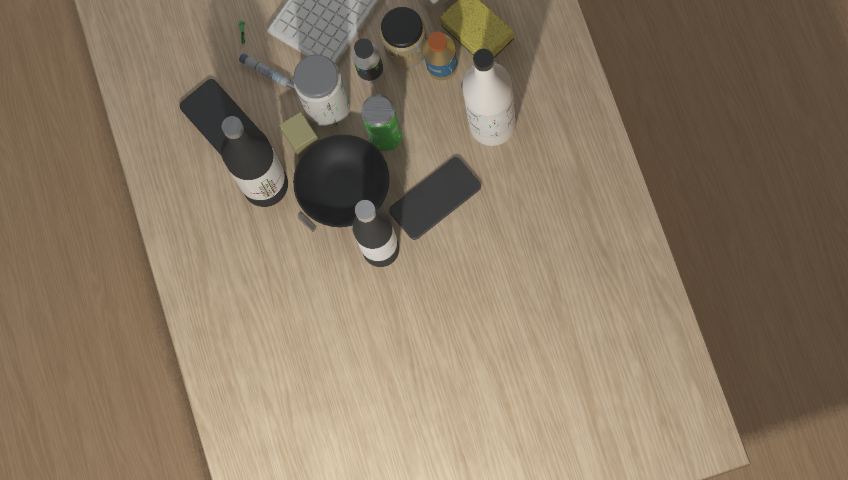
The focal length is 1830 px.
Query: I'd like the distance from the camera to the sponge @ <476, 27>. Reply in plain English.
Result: Depth: 2.99 m.
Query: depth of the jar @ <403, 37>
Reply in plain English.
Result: The depth is 2.93 m.
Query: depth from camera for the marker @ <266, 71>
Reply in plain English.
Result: 3.02 m, roughly.
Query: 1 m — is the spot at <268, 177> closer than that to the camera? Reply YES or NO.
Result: NO
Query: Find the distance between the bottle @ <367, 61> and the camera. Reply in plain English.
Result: Looks like 2.93 m.
